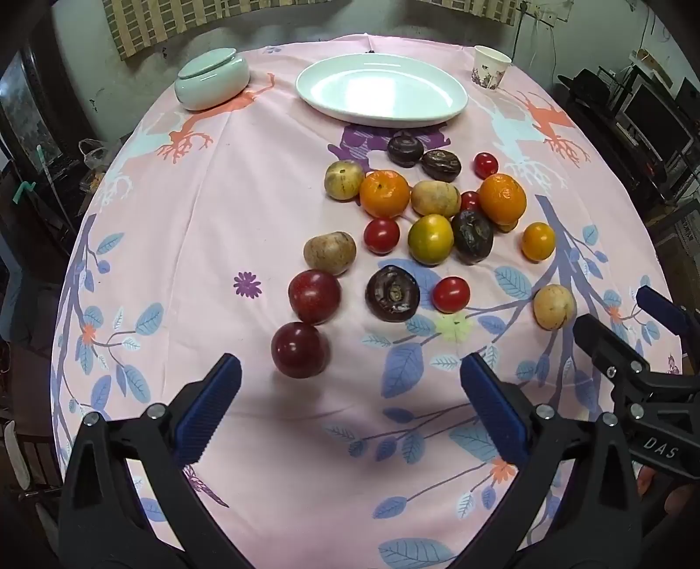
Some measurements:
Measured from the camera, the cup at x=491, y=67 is 316 millimetres away.
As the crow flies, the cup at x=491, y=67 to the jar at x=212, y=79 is 474 millimetres.
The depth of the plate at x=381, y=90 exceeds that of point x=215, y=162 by 66 millimetres.
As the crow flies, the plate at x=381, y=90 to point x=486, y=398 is 430 millimetres.
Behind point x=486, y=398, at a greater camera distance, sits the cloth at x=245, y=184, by 183 millimetres.
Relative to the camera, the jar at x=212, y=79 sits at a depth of 300 millimetres.
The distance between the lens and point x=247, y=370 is 189 millimetres.
